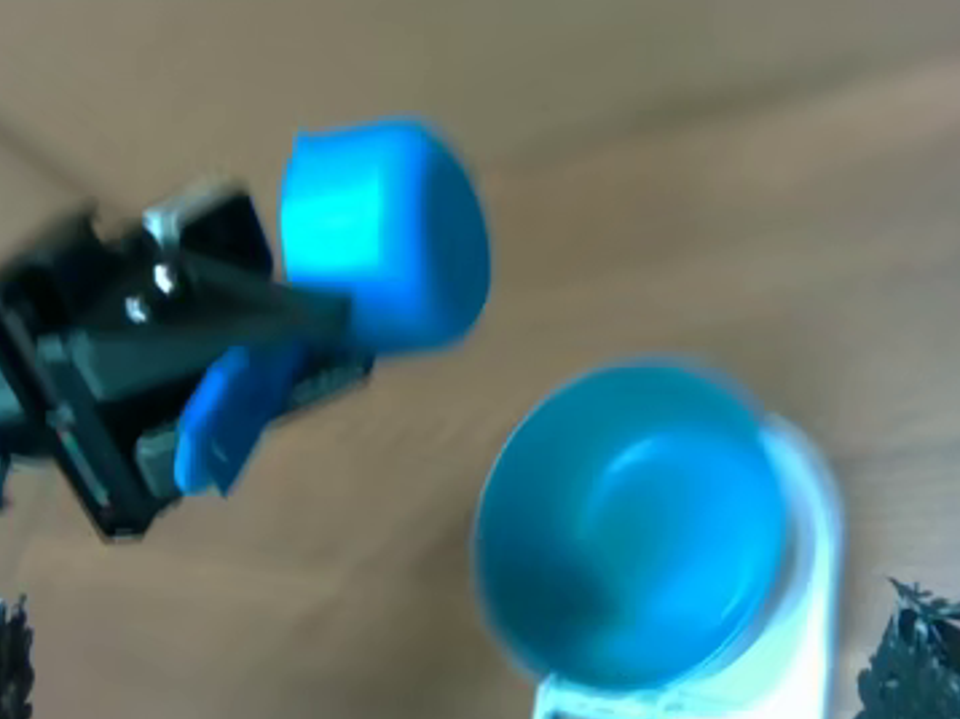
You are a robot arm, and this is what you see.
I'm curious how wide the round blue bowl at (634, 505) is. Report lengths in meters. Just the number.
0.158
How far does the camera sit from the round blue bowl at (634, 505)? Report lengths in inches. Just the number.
19.4
